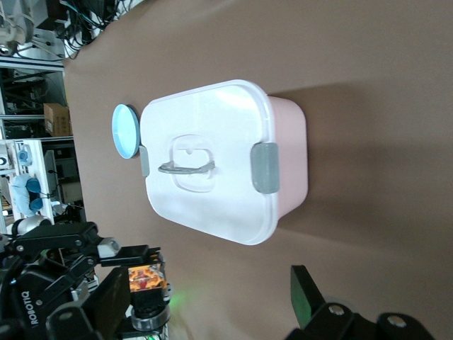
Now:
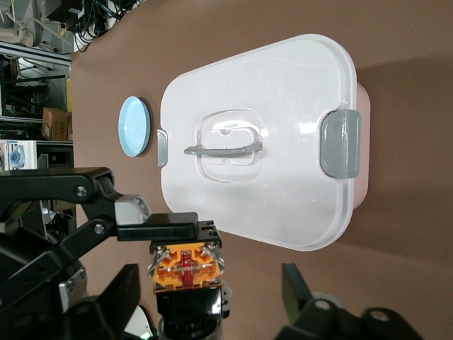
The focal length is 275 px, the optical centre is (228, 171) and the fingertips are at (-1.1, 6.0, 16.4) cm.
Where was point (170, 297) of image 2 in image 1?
[133, 295]
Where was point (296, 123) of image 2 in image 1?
[234, 150]
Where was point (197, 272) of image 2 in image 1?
[148, 280]
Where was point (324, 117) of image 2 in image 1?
[252, 147]
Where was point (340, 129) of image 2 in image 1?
[262, 157]
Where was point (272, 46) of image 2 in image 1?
[214, 87]
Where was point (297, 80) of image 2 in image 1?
[233, 117]
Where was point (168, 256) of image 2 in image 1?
[130, 273]
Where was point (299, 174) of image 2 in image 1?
[240, 189]
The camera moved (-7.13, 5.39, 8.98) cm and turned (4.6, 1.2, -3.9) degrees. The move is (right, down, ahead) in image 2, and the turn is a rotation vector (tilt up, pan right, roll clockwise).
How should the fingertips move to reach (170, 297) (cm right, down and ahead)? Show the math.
In image 1: (133, 295)
Lens distortion: small
Without the rotation = (133, 295) rotated by (-4.6, -1.2, 3.9) degrees = (113, 316)
Disparity in x = 113 - 170 = -57 px
Pixels from centre = 113 - 228 = -115 px
Depth = (focal length · move right - pixels from centre · move ahead) / disparity = (275 · (-7.13) - (-115) · 8.98) / (-57) = (-1960.75 - (-1032.7)) / (-57) = -928.05 / (-57) = 16.3 cm
Right of the camera = (x - centre x) · depth / focal length = (170 - 228) · 16.3 / 275 = -3.4 cm
Down from the camera = (y - centre y) · depth / focal length = (297 - 171) · 16.3 / 275 = 7.5 cm
From the fingertips = (right, down, depth) - fingertips = (-3.4, 7.5, 16.3) - (-1.1, 6.0, 16.4) = (-2.3, 1.5, -0.1) cm
Between the fingers? maybe
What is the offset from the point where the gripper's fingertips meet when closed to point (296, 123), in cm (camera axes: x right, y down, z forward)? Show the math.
In image 1: (234, 150)
Lens distortion: small
Without the rotation = (234, 150) rotated by (-4.6, -1.2, 3.9) degrees = (229, 172)
Disparity in x = 229 - 296 = -67 px
Pixels from centre = 229 - 228 = 1 px
Depth = (focal length · move right - pixels from centre · move ahead) / disparity = (275 · (-7.13) - 1 · 8.98) / (-67) = (-1960.75 - 8.98) / (-67) = -1969.73 / (-67) = 29.4 cm
Right of the camera = (x - centre x) · depth / focal length = (296 - 228) · 29.4 / 275 = 7.3 cm
Down from the camera = (y - centre y) · depth / focal length = (123 - 171) · 29.4 / 275 = -5.1 cm
From the fingertips = (right, down, depth) - fingertips = (7.3, -5.1, 29.4) - (-1.1, 6.0, 16.4) = (8.4, -11.1, 13.0) cm
Between the fingers? no
